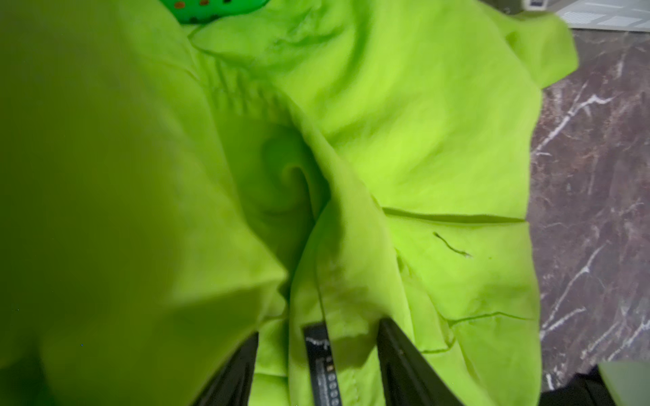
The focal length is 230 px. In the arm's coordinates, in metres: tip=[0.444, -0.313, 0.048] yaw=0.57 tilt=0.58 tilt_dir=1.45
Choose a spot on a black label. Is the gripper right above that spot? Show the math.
Black label: at (318, 362)
Going straight down, the gripper lands at: (319, 330)
Offset right in the image ≈ -0.002 m
Offset up in the image ≈ -0.009 m
Image right, in the arm's axes = (cos(yaw), sin(yaw)) = (cos(0.57), sin(0.57)) = (0.842, 0.540)
Image up, in the arm's axes = (-sin(yaw), cos(yaw)) = (-0.540, 0.842)
Move = offset right × image right + offset up × image up = -0.002 × (0.842, 0.540) + (-0.009) × (-0.540, 0.842) = (0.003, -0.009) m
New position = tip + move = (0.444, -0.313) + (0.003, -0.009) = (0.447, -0.322) m
Length of the move = √(0.003² + (-0.009)²) = 0.009 m
Lined up (within 0.02 m)? 0.009 < 0.02, so yes
